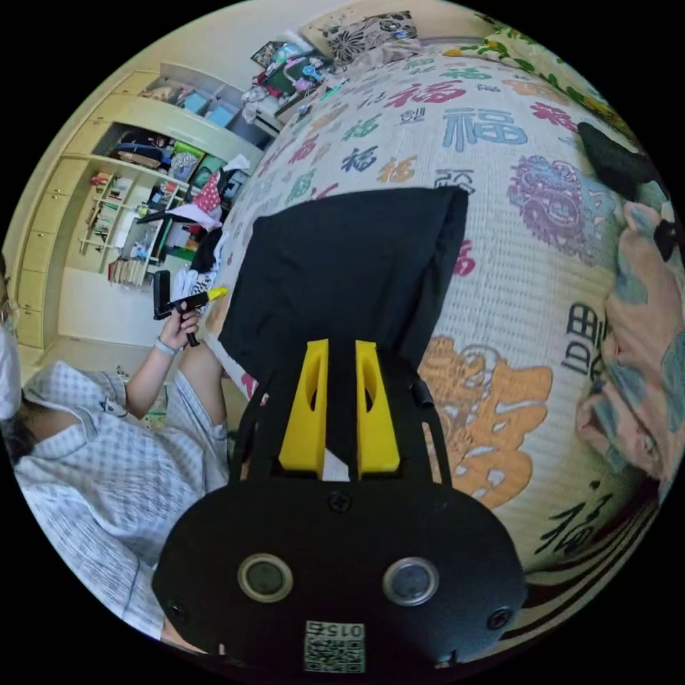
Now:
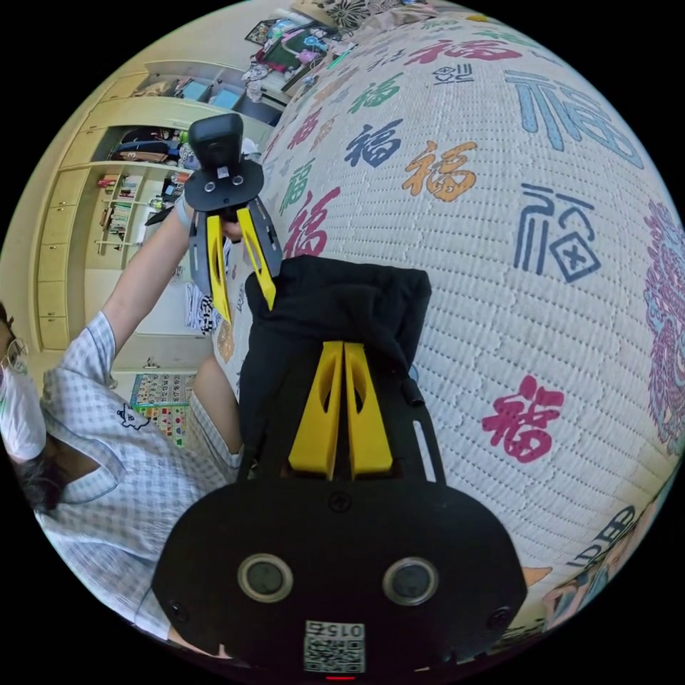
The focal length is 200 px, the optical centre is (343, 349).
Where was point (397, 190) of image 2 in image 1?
[374, 181]
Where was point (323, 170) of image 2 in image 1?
[324, 174]
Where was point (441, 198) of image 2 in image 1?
[397, 183]
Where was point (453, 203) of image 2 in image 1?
[403, 184]
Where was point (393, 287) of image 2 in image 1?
[373, 219]
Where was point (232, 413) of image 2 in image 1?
[215, 389]
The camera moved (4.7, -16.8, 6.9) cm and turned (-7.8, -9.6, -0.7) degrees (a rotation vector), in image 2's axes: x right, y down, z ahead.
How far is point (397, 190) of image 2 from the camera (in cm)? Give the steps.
Same point in image 1: (374, 181)
Lens distortion: too large to triangulate
Depth by eye ≈ 14.5 cm
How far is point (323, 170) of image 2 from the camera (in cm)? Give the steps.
Same point in image 1: (324, 174)
Lens distortion: too large to triangulate
Depth by eye ≈ 22.4 cm
